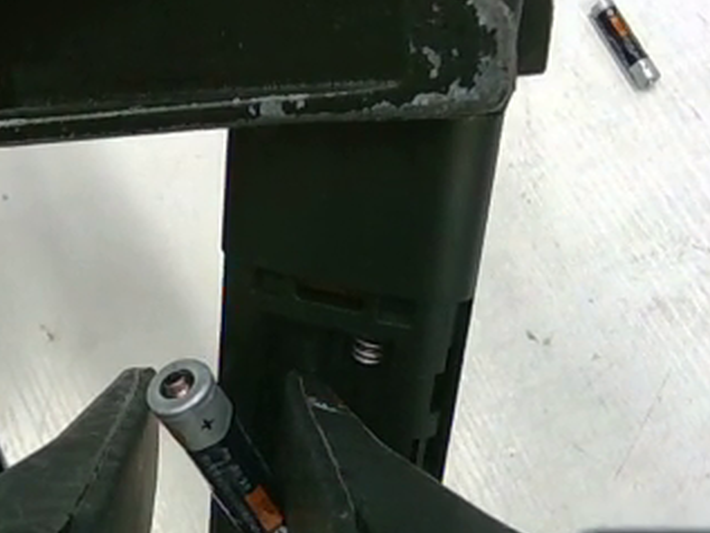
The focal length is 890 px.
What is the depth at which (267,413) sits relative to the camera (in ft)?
0.470

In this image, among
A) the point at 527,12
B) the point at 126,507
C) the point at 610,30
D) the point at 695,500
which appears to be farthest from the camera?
the point at 610,30

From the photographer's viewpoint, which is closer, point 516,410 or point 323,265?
point 323,265

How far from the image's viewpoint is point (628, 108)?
398 mm

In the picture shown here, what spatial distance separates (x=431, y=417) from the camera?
135mm

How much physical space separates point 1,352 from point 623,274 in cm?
25.9

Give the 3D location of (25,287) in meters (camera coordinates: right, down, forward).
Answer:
(-0.140, 0.009, 0.363)

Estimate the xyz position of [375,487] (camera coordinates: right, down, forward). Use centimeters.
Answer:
(0.2, 2.3, 9.4)

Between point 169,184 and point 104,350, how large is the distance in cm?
7.7

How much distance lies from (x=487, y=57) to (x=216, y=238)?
0.274 m

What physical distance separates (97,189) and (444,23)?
296 mm

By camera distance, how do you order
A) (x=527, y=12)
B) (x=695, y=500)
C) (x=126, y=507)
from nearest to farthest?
(x=126, y=507) → (x=527, y=12) → (x=695, y=500)

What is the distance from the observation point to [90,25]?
0.119 meters

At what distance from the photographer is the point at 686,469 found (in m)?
0.353

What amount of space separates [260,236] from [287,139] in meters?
0.015

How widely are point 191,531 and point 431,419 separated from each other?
0.228m

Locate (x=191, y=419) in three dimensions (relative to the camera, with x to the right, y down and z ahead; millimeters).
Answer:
(-24, 22, 127)

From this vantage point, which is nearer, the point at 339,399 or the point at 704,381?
the point at 339,399

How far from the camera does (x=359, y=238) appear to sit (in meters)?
0.127

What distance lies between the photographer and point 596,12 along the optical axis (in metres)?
0.405

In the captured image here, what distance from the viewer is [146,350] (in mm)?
357

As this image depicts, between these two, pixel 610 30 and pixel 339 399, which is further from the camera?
pixel 610 30

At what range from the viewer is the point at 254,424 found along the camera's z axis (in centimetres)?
14.4
